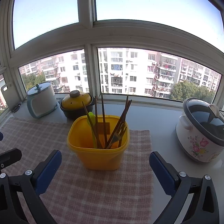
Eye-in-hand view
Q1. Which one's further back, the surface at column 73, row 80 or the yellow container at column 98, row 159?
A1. surface at column 73, row 80

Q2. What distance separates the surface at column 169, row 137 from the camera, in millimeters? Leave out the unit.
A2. 401

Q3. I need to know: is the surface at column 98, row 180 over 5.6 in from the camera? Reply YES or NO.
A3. YES

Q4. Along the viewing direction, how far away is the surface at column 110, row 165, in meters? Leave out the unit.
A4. 0.261

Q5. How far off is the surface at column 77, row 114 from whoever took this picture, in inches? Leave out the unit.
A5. 17.9

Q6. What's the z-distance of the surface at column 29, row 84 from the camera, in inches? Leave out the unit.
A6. 26.2

